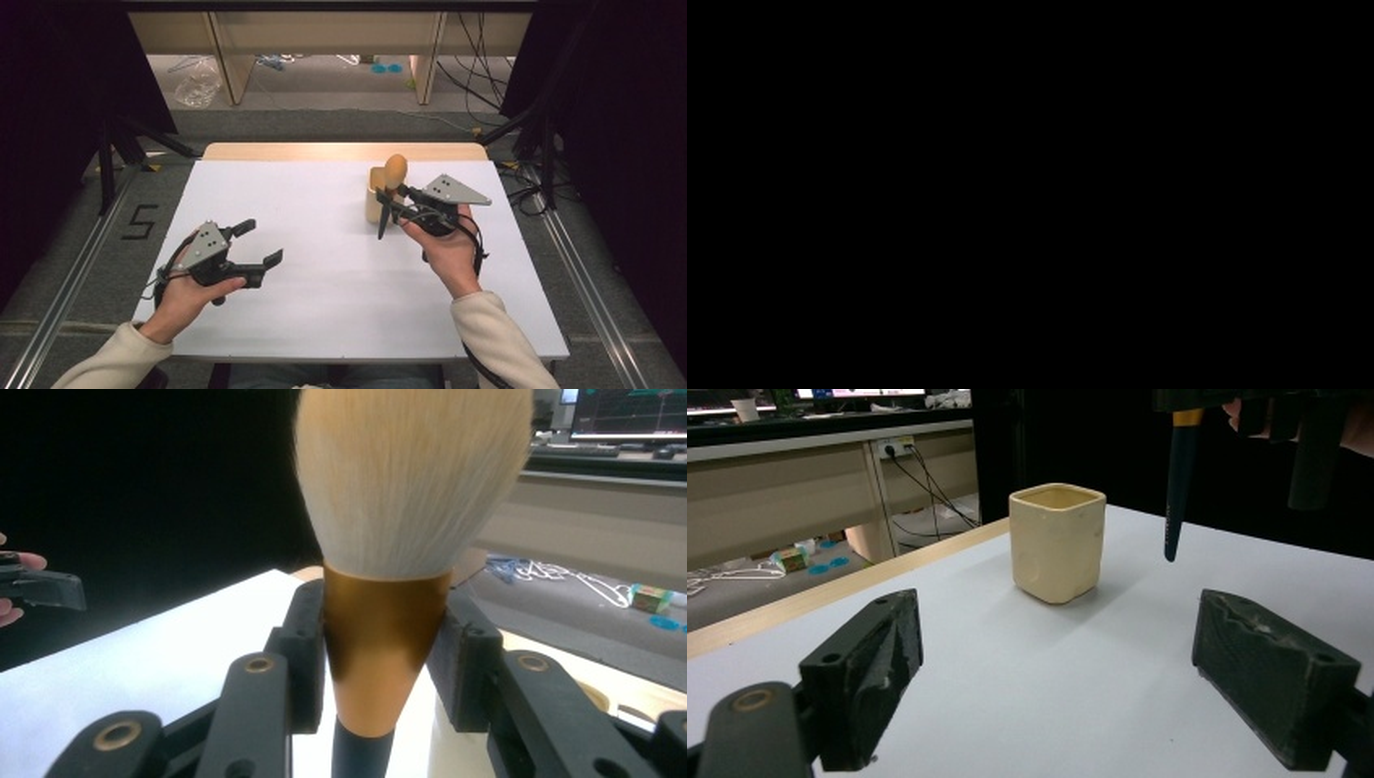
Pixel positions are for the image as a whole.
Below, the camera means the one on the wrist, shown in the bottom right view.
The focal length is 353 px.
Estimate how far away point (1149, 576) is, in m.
0.44
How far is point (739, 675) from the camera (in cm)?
29.6
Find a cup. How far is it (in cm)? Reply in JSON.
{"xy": [1057, 542], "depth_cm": 34.2}
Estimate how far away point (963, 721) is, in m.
0.26
